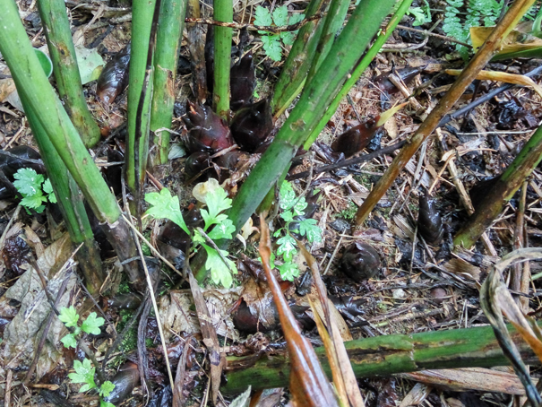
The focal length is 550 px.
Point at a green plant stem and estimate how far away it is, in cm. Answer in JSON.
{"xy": [70, 206], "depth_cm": 45.0}
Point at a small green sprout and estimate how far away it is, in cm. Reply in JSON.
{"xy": [33, 189], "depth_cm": 49.5}
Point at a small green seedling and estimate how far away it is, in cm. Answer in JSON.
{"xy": [86, 364], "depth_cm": 45.2}
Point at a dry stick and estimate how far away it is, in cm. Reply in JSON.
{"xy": [440, 125], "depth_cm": 53.0}
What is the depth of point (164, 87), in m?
0.504
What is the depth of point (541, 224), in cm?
61.0
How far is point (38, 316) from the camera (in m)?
0.508
